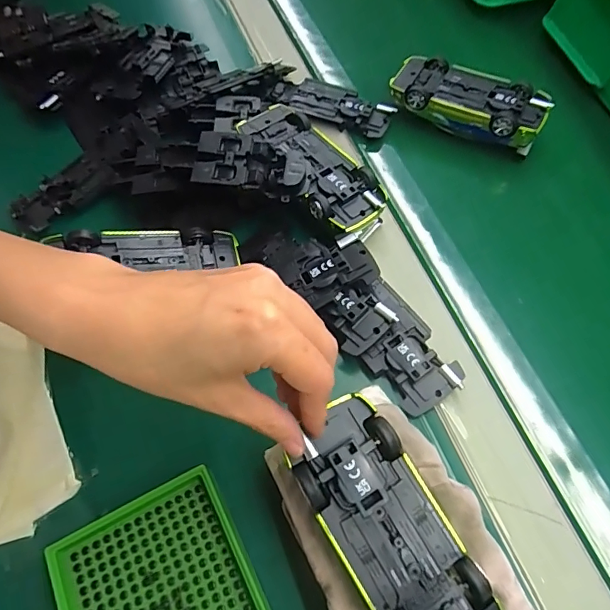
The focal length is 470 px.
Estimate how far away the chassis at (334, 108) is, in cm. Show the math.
Edges: (277, 82), (388, 126)
Actual size ≈ 10.9 cm
Size in the image = √((388 − 277)² + (126 − 82)²) = 119 px
Distance = focal length × actual size / size in the image = 470 × 10.9 / 119 = 43.1 cm
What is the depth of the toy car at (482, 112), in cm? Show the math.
Edges: (390, 79), (544, 125)
Actual size ≈ 14.1 cm
Size in the image = √((544 − 390)² + (125 − 79)²) = 161 px
Distance = focal length × actual size / size in the image = 470 × 14.1 / 161 = 41.2 cm
